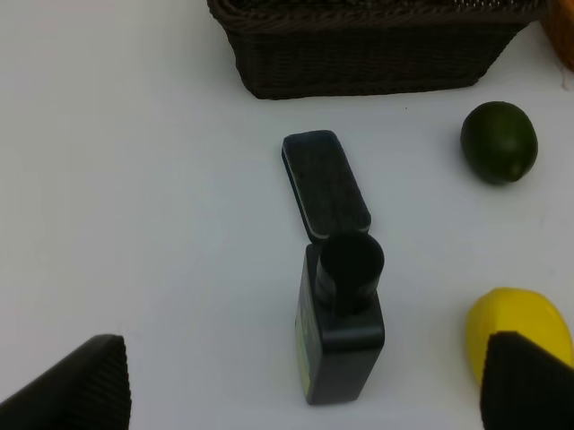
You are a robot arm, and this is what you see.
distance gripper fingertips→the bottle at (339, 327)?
Right now, the bottle at (339, 327) is 15.7 cm from the gripper tips.
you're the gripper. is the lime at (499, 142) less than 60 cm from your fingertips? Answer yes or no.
Yes.
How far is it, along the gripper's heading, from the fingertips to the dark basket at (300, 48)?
The axial distance from the jaws to the dark basket at (300, 48) is 38.7 cm.
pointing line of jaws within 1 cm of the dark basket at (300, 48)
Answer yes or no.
No.
